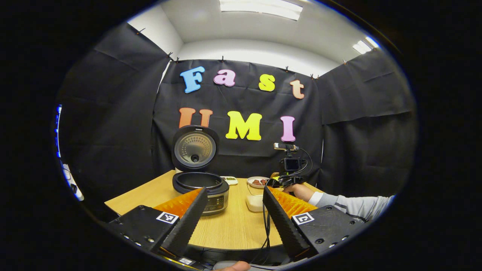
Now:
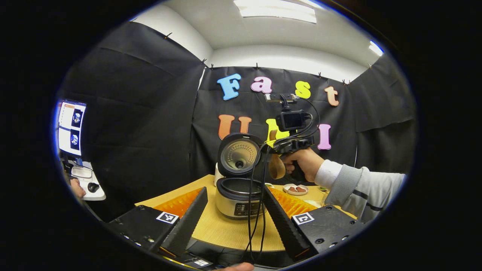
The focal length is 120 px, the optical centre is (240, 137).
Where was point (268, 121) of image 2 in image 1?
[230, 113]
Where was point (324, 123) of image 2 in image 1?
[287, 115]
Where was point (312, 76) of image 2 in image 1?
[278, 69]
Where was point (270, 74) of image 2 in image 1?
[234, 67]
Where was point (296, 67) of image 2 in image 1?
[263, 61]
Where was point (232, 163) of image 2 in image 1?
[188, 157]
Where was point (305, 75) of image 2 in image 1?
[271, 68]
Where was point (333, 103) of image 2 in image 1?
[298, 96]
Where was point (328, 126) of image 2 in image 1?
[292, 118]
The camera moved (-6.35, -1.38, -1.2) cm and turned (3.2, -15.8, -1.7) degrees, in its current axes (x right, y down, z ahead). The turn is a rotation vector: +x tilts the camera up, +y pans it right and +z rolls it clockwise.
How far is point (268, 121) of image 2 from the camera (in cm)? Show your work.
Match in image 1: (230, 113)
Lens distortion: small
With the camera's turn undone = (230, 113) rotated by (-3.2, 15.8, 1.7) degrees = (264, 120)
Shift in x = 264 − 268 = -4 px, too small to triangulate
Estimated depth ≈ 116.0 cm
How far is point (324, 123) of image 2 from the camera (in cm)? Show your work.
Match in image 1: (287, 115)
Lens distortion: too large to triangulate
Estimated depth ≈ 105.2 cm
